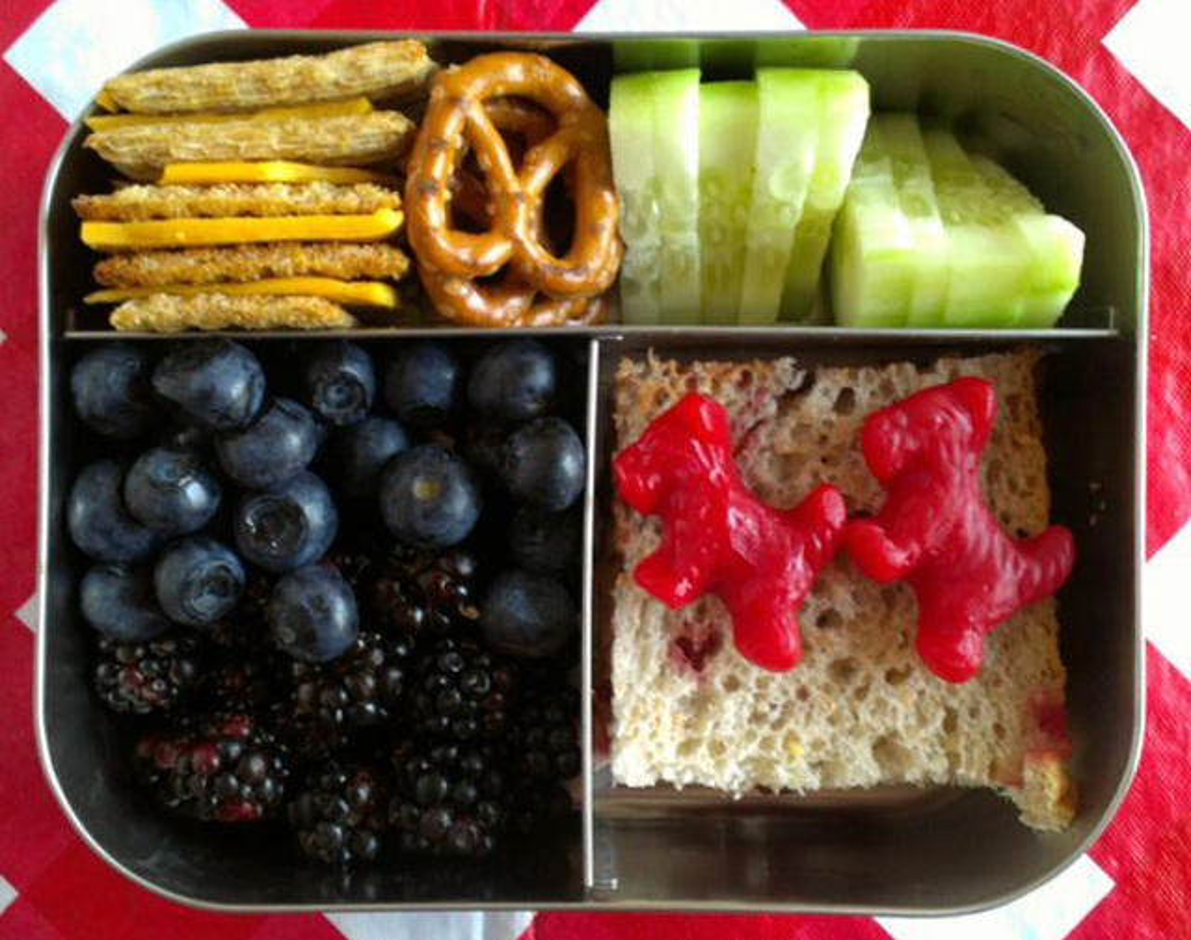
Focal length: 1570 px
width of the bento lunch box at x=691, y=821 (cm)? ~17.4 centimeters
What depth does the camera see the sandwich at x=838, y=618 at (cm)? ~23.4 centimeters
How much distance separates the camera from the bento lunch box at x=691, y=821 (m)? ~0.252 meters
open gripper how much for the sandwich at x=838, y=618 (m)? ~0.075 meters
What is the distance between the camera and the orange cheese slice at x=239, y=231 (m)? ~0.220 meters
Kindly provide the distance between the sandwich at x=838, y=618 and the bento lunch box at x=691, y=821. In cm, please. ~4.4 centimeters
